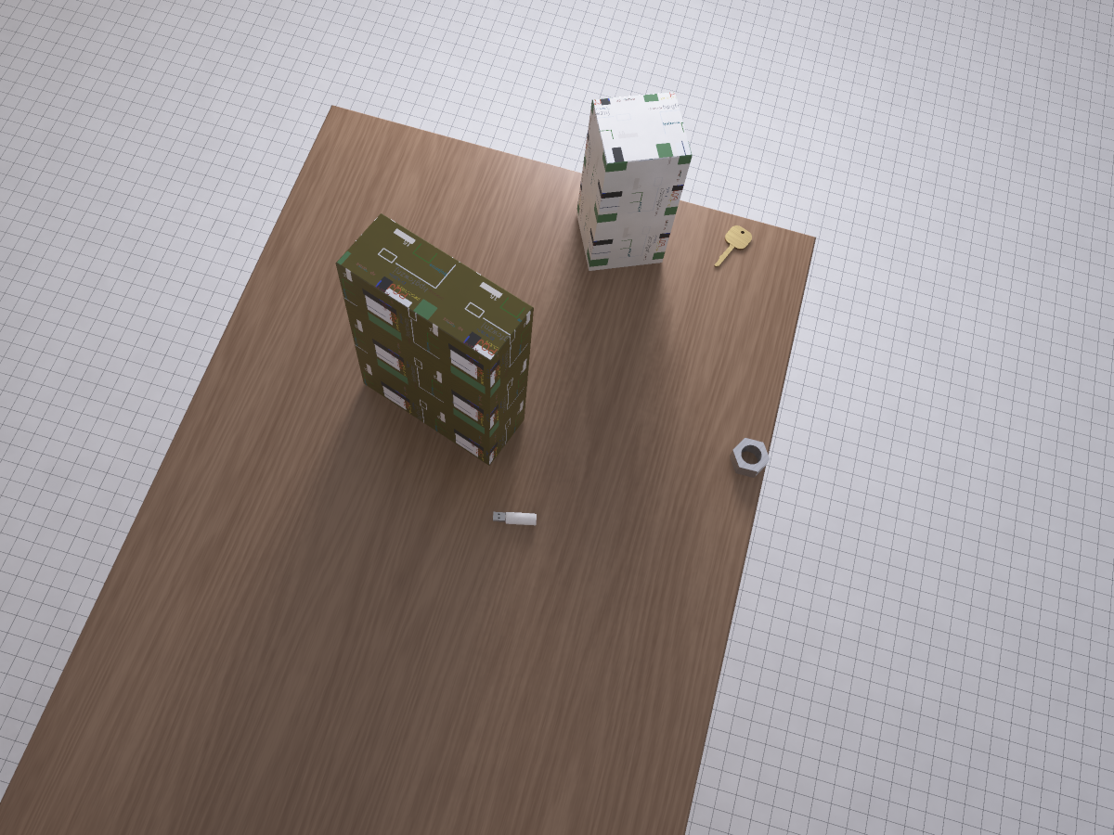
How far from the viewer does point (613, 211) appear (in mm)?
1047

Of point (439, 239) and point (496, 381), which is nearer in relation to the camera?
point (496, 381)

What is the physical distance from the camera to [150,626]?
3.166 ft

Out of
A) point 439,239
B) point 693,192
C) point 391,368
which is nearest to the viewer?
point 391,368

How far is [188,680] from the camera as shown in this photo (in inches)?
37.33

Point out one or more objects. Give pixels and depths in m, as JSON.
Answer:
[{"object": "box", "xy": [437, 337], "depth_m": 0.866}, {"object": "key", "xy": [735, 241], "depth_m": 1.167}]

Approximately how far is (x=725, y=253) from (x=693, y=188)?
0.92 metres

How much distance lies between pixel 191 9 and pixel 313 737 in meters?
1.70

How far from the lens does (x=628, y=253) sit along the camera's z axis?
1124mm

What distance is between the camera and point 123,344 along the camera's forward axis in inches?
72.17

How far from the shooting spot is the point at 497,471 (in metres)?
1.04

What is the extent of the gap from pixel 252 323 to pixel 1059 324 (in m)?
1.51

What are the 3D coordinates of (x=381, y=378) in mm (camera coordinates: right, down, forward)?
(-168, -38, 1029)

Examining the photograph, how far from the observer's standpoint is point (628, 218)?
1.06 meters

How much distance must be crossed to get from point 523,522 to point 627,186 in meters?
0.33

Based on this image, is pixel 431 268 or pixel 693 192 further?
pixel 693 192

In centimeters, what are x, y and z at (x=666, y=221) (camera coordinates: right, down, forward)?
(10.9, -19.6, 108.0)

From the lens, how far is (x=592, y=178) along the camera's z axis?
1.05 m
